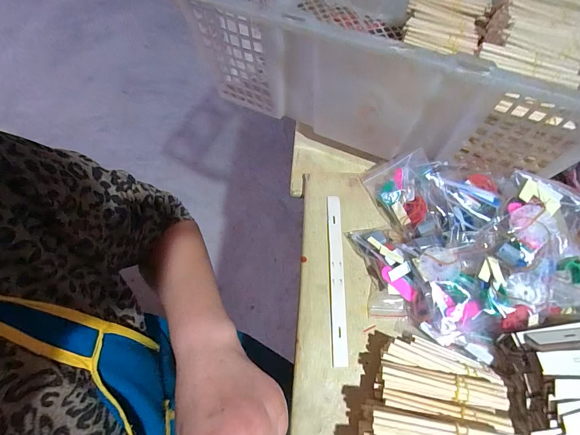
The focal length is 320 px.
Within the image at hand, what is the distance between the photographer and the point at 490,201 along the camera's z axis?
0.334m

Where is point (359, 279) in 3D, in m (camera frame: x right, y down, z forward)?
(0.080, 0.072, 0.363)

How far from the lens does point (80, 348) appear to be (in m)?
0.230

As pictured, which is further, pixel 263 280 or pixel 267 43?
pixel 263 280

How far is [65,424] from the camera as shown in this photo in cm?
22.1

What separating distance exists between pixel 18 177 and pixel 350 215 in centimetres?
31.5

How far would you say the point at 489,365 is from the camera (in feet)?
1.018

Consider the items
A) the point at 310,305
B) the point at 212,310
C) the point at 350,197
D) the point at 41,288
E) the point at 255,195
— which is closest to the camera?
the point at 41,288

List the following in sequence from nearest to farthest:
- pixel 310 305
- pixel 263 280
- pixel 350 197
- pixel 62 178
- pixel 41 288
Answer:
pixel 41 288, pixel 62 178, pixel 310 305, pixel 350 197, pixel 263 280

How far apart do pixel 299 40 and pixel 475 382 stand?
35.1 cm

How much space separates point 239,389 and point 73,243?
173mm

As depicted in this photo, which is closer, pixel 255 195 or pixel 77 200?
pixel 77 200

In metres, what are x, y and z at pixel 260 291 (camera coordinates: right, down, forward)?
(-0.105, 0.261, 1.110)

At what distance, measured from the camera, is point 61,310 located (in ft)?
0.697

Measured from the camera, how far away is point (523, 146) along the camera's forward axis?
1.047 feet

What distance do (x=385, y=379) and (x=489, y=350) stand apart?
0.109m

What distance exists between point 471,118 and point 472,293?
0.179 meters

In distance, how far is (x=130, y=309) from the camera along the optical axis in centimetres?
29.2

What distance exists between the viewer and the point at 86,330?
0.233m

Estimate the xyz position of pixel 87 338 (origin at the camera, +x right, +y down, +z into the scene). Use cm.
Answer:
(-15.0, 9.0, 23.4)

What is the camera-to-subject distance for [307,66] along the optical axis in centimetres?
34.3

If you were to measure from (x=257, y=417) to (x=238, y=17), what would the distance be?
1.186 feet

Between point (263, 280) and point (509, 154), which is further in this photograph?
point (263, 280)
